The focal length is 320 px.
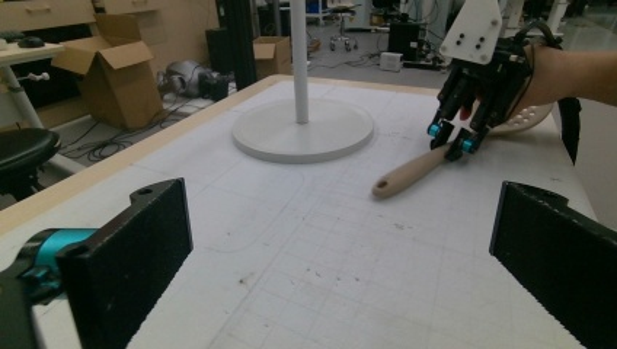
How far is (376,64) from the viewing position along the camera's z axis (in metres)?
3.28

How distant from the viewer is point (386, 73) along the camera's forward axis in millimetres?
2995

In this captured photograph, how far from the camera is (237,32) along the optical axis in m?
1.42

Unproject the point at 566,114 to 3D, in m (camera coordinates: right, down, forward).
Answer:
(0.338, -0.079, 0.410)

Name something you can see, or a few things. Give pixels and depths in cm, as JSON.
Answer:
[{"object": "handle", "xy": [408, 175], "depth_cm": 34.1}]

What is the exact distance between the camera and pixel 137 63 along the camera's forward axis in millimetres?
1930

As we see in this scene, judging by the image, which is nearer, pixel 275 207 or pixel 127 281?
pixel 127 281

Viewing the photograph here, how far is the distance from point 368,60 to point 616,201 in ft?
8.40

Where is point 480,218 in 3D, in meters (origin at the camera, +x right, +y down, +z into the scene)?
(0.164, 0.042, 0.299)

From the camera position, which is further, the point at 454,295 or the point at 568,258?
the point at 454,295

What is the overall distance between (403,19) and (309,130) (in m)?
3.38

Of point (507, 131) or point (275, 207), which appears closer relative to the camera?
point (275, 207)

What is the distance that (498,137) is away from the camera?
447 mm

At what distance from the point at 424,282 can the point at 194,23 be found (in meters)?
3.21

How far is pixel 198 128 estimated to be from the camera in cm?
50.7

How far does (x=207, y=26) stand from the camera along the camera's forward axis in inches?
118.25

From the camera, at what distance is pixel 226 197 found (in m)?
0.34

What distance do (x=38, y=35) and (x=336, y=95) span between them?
237.3cm
